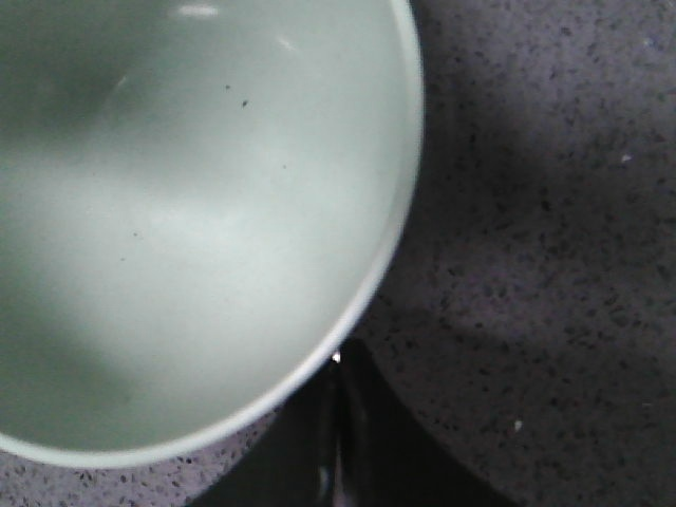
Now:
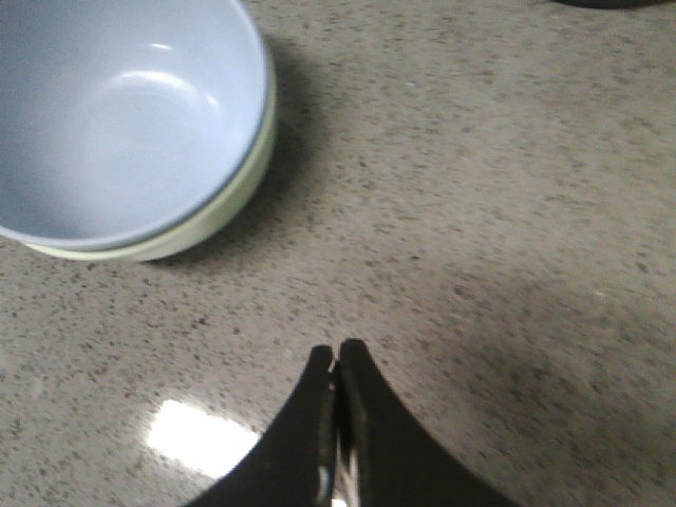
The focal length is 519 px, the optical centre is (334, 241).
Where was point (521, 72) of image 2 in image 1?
out of view
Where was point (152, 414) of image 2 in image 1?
out of view
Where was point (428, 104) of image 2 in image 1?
out of view
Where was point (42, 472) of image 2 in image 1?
out of view
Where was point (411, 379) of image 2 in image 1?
out of view
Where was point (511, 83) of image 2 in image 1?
out of view
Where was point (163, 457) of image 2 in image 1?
out of view
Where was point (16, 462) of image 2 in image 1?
out of view
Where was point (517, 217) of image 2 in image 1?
out of view
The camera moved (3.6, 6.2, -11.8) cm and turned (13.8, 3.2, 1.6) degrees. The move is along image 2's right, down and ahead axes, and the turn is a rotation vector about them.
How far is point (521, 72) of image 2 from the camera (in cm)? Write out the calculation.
Match in image 1: out of view, so can't triangulate
Estimated depth: about 26.0 cm
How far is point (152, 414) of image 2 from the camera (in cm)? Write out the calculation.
Match in image 1: out of view, so can't triangulate
Estimated depth: about 23.6 cm
